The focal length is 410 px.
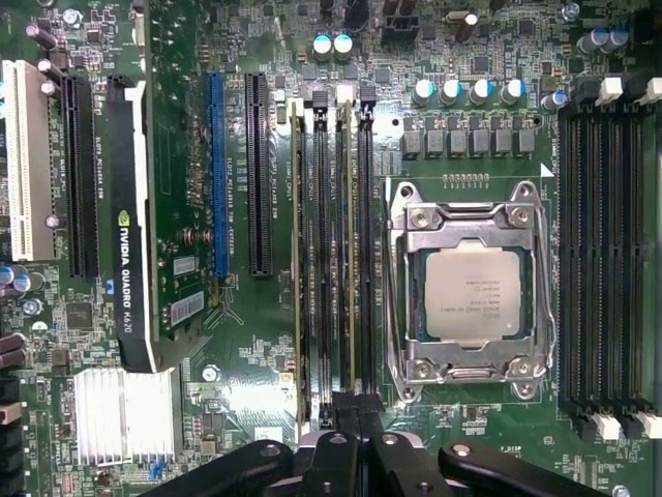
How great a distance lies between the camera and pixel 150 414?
0.602 feet

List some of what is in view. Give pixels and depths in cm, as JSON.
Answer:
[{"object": "long narrow green memory stick", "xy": [349, 239], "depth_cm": 18.8}]

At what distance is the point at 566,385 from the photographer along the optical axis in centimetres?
19.1

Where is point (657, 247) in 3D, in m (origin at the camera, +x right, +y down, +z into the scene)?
(0.154, -0.003, 0.190)

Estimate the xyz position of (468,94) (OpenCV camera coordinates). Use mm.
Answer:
(64, -74, 188)

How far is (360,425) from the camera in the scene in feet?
0.436

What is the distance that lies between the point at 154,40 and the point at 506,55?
0.503 feet

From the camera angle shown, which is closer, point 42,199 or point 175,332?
point 175,332

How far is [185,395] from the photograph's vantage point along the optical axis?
193 millimetres

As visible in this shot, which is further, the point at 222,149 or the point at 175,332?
the point at 222,149

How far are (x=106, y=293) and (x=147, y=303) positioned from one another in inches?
3.38

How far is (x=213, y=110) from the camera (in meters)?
0.180

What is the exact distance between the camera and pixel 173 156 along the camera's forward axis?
134mm

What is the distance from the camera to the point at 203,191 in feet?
0.536

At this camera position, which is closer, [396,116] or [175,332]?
[175,332]

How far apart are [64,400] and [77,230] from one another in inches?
3.21

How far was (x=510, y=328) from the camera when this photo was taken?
18.6 cm

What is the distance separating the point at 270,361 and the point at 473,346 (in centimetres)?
9.4
